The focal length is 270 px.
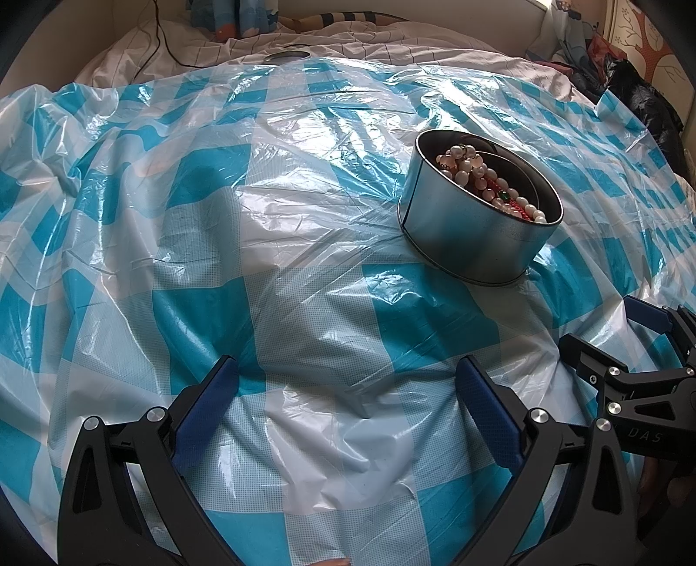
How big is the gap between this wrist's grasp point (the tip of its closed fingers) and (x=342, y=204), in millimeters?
81

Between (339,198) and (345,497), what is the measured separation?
0.147 m

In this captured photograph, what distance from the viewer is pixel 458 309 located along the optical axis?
11.3 centimetres

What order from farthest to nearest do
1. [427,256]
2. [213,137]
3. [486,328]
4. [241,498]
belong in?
[213,137], [427,256], [486,328], [241,498]

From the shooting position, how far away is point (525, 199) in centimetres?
13.7

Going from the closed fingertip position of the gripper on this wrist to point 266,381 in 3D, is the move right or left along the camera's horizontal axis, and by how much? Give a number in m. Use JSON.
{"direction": "left", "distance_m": 0.032}

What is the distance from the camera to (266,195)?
13.5cm

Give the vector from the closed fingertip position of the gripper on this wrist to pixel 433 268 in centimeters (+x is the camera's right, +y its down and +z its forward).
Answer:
(4.5, -4.3, 0.2)

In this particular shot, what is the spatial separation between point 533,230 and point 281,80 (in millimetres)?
386

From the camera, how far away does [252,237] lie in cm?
11.8

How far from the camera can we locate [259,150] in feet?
0.532

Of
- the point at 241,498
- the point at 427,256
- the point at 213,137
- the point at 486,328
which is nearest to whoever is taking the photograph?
the point at 241,498

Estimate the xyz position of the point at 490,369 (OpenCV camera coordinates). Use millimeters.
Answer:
(61, 36, 98)

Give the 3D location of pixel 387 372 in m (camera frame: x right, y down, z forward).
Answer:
(0.016, 0.034, 0.099)

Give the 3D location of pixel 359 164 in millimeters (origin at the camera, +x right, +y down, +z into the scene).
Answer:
(10, -85, 177)

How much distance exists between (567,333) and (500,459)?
0.284 ft

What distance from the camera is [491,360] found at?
0.101 m

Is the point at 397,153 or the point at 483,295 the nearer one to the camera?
the point at 483,295

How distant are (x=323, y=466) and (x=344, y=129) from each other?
23.3cm

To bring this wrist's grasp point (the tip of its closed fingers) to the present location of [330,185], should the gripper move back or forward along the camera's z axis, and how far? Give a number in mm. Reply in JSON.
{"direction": "forward", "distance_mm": 24}

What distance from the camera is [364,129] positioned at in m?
0.208

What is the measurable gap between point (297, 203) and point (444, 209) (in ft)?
0.249

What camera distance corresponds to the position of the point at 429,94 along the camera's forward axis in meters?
0.267

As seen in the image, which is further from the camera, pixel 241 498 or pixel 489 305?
pixel 489 305

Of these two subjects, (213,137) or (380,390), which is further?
(213,137)

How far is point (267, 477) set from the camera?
7.7cm

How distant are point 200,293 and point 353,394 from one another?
8.0 cm
